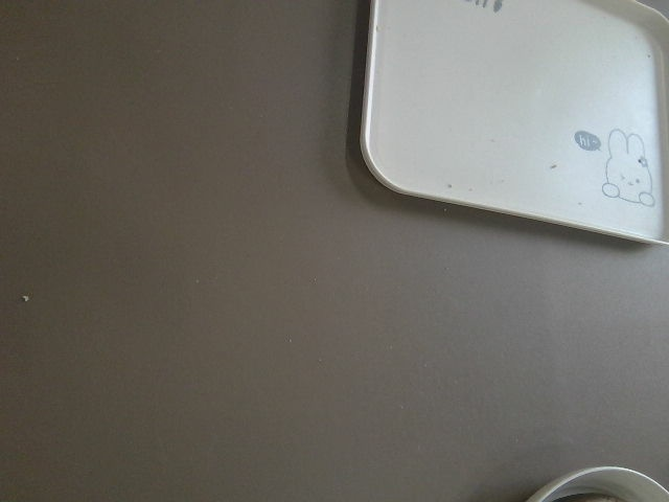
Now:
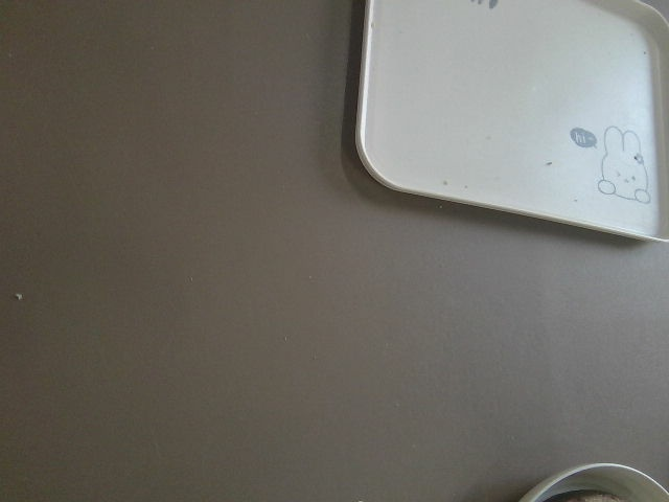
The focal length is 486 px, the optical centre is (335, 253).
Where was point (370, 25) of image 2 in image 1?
[375, 28]
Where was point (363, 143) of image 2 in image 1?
[368, 146]
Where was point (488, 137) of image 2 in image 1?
[493, 140]
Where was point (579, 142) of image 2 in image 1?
[583, 145]
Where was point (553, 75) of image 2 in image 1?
[557, 78]
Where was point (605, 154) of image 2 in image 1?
[609, 157]
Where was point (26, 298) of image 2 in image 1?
[32, 300]
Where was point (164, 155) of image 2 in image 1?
[170, 157]
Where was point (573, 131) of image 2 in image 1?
[577, 134]
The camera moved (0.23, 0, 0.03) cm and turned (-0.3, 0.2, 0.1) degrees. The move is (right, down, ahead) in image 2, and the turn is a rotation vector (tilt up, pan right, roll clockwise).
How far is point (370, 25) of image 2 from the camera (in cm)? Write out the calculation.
In image 1: (375, 28)
Lens distortion: small
With the camera's turn undone = (375, 28) rotated by (0.3, -0.2, -0.1) degrees = (373, 25)
Disparity in x = 373 − 370 = 3 px, too small to triangulate
Depth ≈ 33.7 cm
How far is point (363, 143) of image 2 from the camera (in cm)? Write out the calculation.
In image 1: (368, 146)
Lens distortion: small
With the camera's turn undone = (368, 146) rotated by (0.3, -0.2, -0.1) degrees = (366, 143)
Disparity in x = 366 − 363 = 3 px, too small to triangulate
Depth ≈ 31.8 cm
